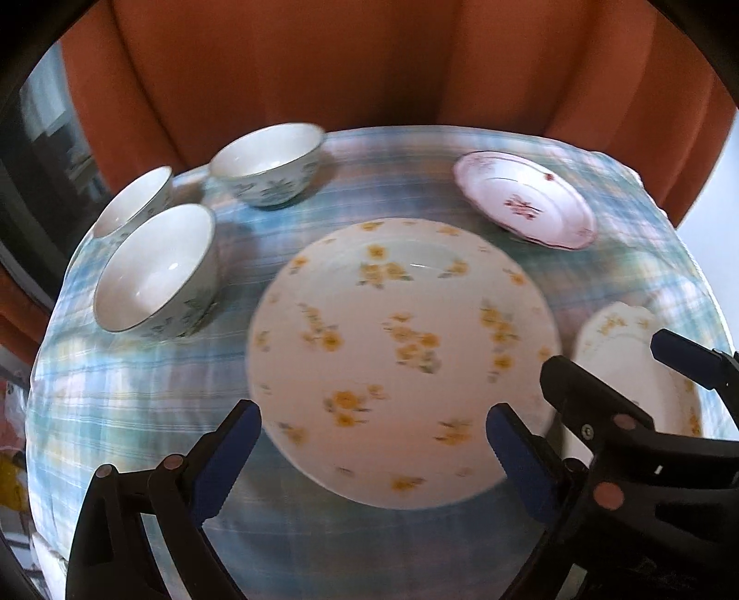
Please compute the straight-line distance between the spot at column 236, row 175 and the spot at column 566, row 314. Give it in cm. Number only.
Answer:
35.9
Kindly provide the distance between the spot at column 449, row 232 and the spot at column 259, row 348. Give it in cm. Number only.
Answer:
16.2
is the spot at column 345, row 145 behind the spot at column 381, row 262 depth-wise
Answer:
Yes.
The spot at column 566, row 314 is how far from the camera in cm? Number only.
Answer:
20.9
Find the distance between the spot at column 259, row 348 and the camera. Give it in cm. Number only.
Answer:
16.5
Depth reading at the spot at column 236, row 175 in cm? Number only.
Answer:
25.6
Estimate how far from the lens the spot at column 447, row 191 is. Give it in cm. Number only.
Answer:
29.0
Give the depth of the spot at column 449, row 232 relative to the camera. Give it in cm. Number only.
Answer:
20.9
